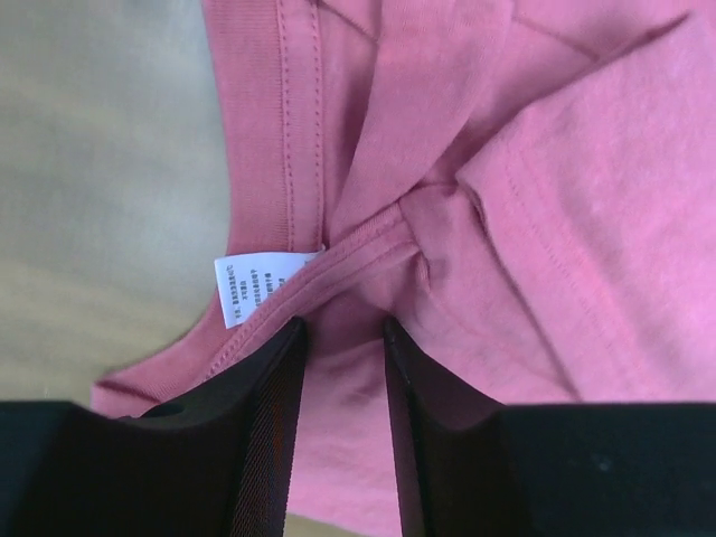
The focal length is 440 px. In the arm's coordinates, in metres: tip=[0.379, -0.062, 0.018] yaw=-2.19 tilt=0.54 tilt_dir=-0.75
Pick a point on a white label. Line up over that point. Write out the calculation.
White label: pixel (263, 285)
Where the gripper would land: (341, 317)
Offset right in the image ≈ -0.026 m
Offset up in the image ≈ 0.014 m
Image right, in the arm's axes = (cos(yaw), sin(yaw)) = (cos(-2.19), sin(-2.19)) = (-0.580, -0.814)
Image up, in the arm's axes = (-sin(yaw), cos(yaw)) = (0.814, -0.580)
Move = offset right · image right + offset up · image up = -0.026 · (-0.580, -0.814) + 0.014 · (0.814, -0.580) = (0.026, 0.013) m
Target = tip + move = (0.379, -0.062) + (0.026, 0.013) = (0.405, -0.049) m
Distance to move = √(0.026² + 0.013²) = 0.029 m
Lined up before the move (within 0.02 m)? 0.029 ≥ 0.02, so no
